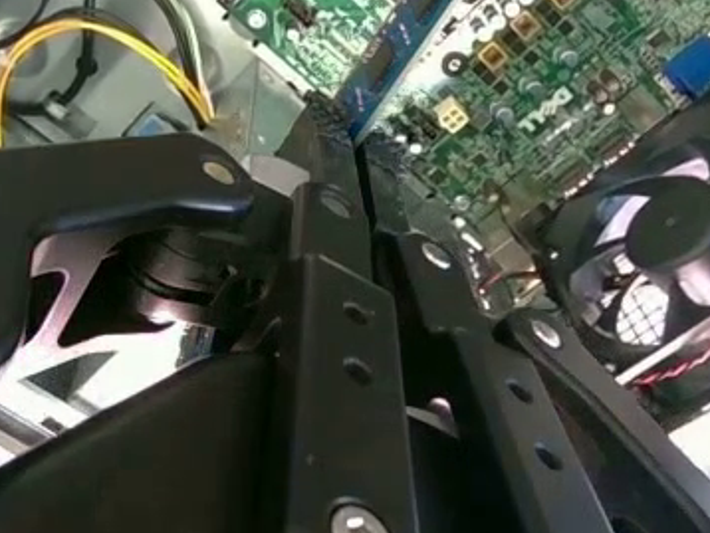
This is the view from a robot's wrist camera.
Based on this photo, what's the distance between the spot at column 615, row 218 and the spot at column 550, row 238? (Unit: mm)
27
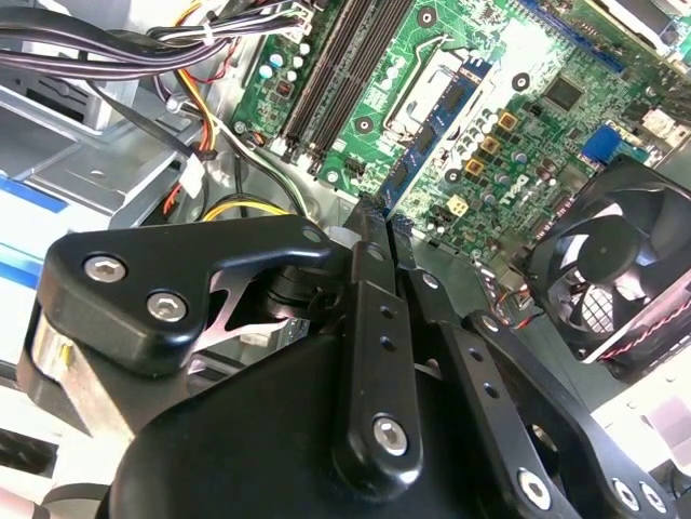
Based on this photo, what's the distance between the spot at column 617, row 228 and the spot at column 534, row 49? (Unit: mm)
124
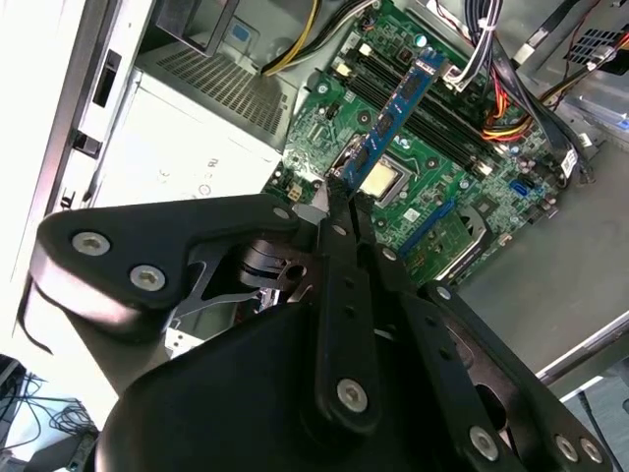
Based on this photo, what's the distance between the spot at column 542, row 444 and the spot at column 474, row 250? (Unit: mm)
253
